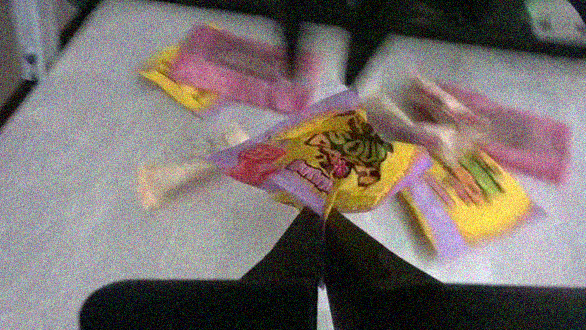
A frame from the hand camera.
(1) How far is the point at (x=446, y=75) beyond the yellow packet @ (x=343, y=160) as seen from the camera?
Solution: It's 14.5 centimetres deeper.
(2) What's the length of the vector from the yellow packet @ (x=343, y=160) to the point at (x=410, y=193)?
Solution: The distance is about 10.1 centimetres.
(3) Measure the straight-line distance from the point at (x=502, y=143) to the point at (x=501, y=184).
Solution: Close to 4.4 centimetres.
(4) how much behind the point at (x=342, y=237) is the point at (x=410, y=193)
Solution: About 11.1 centimetres.
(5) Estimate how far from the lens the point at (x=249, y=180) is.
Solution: It's about 10.6 centimetres away.
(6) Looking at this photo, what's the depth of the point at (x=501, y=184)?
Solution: Looks like 19.7 centimetres.
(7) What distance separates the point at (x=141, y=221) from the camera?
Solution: Around 19.0 centimetres.
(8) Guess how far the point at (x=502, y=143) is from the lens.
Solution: Approximately 22.3 centimetres.
